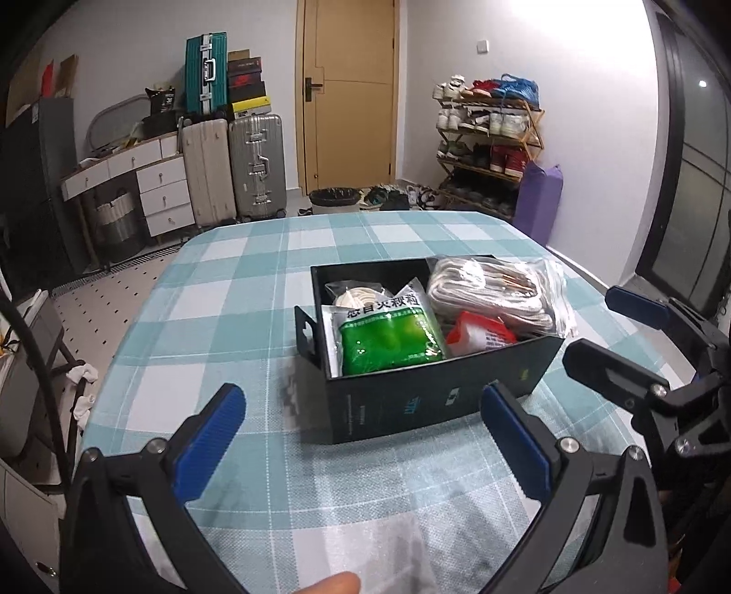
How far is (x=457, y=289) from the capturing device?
202 mm

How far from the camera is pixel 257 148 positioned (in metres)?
1.492

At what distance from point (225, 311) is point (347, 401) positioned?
0.218 metres

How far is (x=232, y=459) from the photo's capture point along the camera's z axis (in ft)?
0.528

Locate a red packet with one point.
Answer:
(480, 331)

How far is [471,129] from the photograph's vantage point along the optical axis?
1.271 meters

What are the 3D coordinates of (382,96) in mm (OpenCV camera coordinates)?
(174, -1845, 2002)

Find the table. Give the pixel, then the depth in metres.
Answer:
[256, 283], 0.346 metres

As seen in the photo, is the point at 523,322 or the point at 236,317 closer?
the point at 523,322

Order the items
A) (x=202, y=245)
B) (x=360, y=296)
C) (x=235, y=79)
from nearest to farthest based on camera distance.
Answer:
(x=360, y=296)
(x=202, y=245)
(x=235, y=79)

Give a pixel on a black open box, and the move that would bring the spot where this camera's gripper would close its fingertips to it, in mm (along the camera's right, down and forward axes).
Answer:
(411, 402), offset (31, 28, 35)

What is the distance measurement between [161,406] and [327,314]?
17.3cm

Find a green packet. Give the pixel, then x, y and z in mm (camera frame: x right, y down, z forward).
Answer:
[389,338], at (17, 23, 176)

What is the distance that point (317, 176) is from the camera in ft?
7.428

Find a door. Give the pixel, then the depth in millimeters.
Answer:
(347, 92), 1887 millimeters

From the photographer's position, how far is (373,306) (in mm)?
194

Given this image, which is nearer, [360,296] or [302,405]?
[302,405]

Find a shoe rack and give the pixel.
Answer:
[489, 142]

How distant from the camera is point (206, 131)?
1288mm

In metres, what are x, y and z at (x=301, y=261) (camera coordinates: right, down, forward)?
(-0.089, -0.060, 0.398)

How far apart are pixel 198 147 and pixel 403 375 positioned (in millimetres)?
1869

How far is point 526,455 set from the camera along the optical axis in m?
0.065

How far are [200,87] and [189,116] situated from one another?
21.3 centimetres
